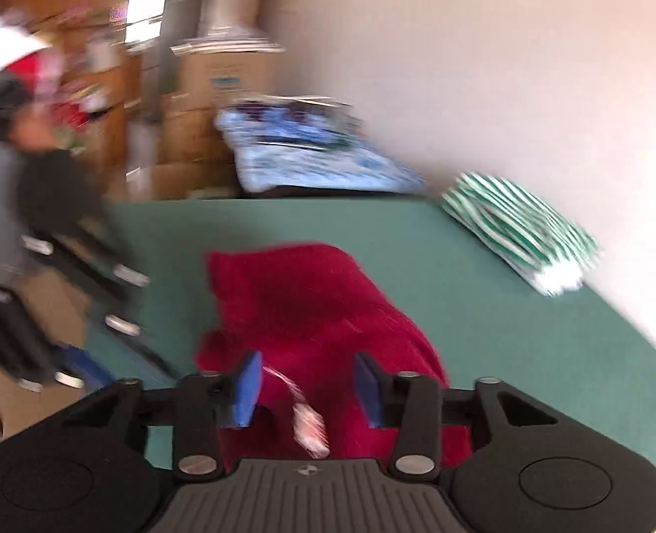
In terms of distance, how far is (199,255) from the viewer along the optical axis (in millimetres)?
431

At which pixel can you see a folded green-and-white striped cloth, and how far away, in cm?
[521,242], 55.5 cm

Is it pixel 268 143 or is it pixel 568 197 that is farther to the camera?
pixel 268 143

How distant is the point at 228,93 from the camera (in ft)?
4.19

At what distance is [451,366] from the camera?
0.37 m

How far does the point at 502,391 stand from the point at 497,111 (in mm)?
852

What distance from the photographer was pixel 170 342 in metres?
0.31

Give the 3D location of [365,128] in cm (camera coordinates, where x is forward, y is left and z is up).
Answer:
(121.8, -13.1, 47.8)

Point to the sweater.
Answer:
(307,301)

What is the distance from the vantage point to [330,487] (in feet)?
0.17

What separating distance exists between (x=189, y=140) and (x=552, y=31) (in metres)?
1.30

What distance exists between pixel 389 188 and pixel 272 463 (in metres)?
0.79

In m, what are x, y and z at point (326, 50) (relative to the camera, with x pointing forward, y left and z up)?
(1.394, -0.001, 0.923)

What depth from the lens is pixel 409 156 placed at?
1.05 m

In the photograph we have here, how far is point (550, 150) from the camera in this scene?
64.5 cm

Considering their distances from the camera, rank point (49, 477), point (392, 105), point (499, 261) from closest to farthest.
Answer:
1. point (49, 477)
2. point (499, 261)
3. point (392, 105)

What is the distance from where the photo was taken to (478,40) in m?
0.74

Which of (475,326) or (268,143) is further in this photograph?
(268,143)

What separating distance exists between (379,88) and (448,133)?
35.8cm
